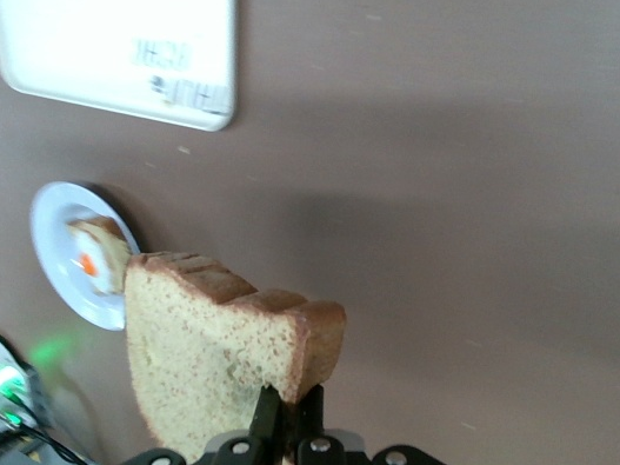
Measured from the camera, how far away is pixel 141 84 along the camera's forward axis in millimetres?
526

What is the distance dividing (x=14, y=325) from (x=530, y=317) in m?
0.898

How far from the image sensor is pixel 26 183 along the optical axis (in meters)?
0.700

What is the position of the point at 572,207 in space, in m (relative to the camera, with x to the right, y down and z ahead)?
(0.211, -0.020, 0.358)

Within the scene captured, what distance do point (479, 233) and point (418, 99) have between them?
0.424 ft

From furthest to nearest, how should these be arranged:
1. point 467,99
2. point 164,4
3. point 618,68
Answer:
1. point 164,4
2. point 467,99
3. point 618,68

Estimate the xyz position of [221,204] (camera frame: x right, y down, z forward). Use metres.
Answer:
(-0.102, -0.033, 0.532)

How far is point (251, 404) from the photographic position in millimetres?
170

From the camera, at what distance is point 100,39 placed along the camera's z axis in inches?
21.04

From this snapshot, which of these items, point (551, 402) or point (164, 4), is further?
point (164, 4)

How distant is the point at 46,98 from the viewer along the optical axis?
617 mm

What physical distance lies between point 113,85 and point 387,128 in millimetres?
343

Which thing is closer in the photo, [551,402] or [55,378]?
[551,402]

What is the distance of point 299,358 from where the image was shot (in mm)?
150

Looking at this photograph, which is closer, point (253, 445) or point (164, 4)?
point (253, 445)

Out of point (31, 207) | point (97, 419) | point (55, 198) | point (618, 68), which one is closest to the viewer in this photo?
point (618, 68)

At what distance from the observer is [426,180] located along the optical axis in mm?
409

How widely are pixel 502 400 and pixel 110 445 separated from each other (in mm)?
748

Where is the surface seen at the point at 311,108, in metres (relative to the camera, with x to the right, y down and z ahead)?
(0.001, -0.119, 0.440)

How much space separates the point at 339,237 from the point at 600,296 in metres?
0.240

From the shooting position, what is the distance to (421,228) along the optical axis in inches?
16.74

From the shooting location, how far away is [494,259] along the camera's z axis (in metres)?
0.401

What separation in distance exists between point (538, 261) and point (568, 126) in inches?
4.50
